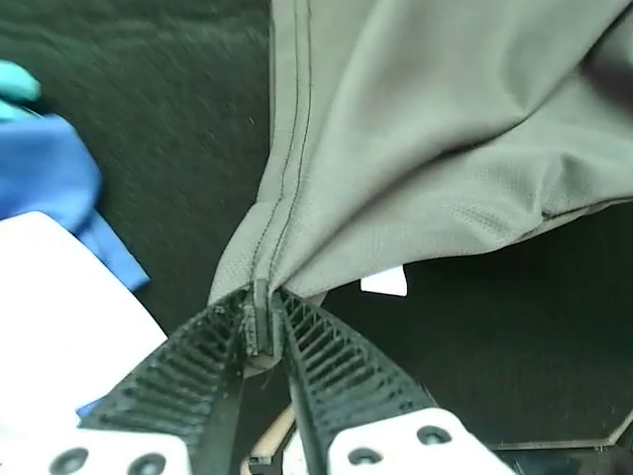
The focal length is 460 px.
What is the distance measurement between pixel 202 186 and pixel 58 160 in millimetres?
67

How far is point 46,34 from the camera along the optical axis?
0.223 meters

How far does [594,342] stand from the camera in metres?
0.265

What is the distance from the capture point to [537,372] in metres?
0.273

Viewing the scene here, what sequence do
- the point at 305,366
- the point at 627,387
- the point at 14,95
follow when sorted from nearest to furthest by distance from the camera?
the point at 305,366 → the point at 14,95 → the point at 627,387

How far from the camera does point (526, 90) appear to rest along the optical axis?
202 mm

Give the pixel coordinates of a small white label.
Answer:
[384,282]

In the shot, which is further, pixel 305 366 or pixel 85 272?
pixel 85 272

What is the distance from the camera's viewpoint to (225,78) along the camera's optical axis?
0.229 meters

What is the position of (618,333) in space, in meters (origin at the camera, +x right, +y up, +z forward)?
(0.170, -0.054, 0.263)

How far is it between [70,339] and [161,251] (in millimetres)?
62

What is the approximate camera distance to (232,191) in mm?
242

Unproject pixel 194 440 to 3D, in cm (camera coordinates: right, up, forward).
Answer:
(-2.1, -3.5, 7.9)

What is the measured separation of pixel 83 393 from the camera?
24.0cm

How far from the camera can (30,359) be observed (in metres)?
0.230

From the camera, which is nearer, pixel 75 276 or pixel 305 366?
pixel 305 366

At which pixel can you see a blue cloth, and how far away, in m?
(45, 178), 0.209 m

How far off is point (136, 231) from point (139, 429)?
0.602 ft

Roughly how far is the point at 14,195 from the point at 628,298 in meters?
0.317
